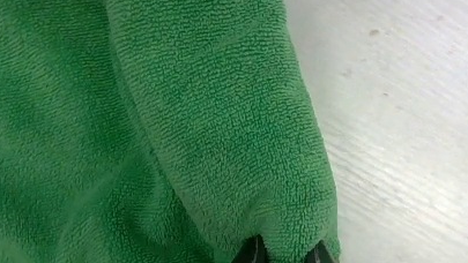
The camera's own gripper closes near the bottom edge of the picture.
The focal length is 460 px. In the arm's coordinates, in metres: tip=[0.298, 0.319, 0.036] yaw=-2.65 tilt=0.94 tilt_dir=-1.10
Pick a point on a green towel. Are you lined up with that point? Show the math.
Green towel: pixel (113, 119)
Going straight down, the gripper lands at: (287, 250)
Offset right in the picture ≈ -0.062 m
Offset up in the picture ≈ 0.046 m
Picture right, in the arm's axes = (cos(yaw), sin(yaw)) = (cos(-2.65), sin(-2.65)) = (-0.882, -0.472)
Picture up, in the arm's axes = (-sin(yaw), cos(yaw)) = (0.472, -0.882)
Move = offset right * picture right + offset up * picture up = -0.062 * (-0.882, -0.472) + 0.046 * (0.472, -0.882) = (0.076, -0.011) m
Target = tip + move = (0.298, 0.319) + (0.076, -0.011) = (0.374, 0.308) m
Length of the move = sqrt(0.076^2 + (-0.011)^2) = 0.077 m
Lined up (within 0.02 m)? 0.077 >= 0.02, so no
